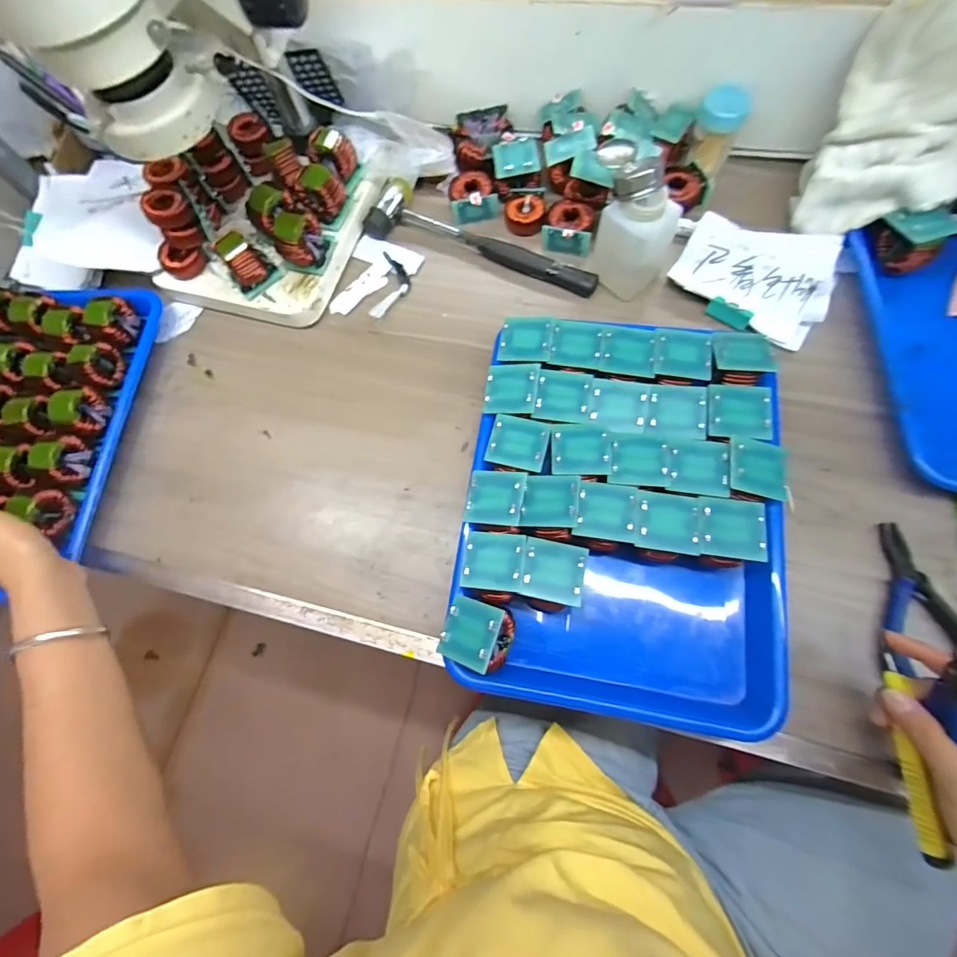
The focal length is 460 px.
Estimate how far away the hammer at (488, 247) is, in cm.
49.4
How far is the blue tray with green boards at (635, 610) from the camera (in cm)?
38.1
